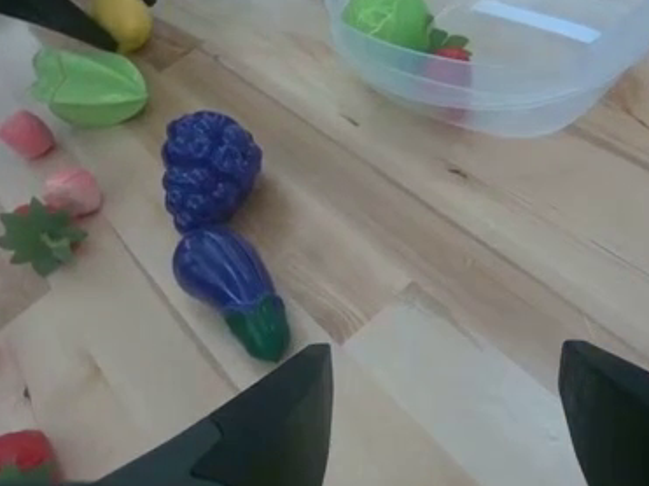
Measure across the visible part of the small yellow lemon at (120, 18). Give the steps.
Physical size ≈ 3.2 cm
Edge pixels: (105, 31), (142, 2)
Size in the image = √((142 - 105)² + (31 - 2)²) = 47 px
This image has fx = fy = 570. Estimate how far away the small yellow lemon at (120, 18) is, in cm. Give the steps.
Depth = focal length × physical size / size in the image = 570 × 3.2 / 47 = 38.8 cm
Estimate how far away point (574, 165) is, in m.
0.275
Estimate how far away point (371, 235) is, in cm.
27.8
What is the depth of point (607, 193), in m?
0.262
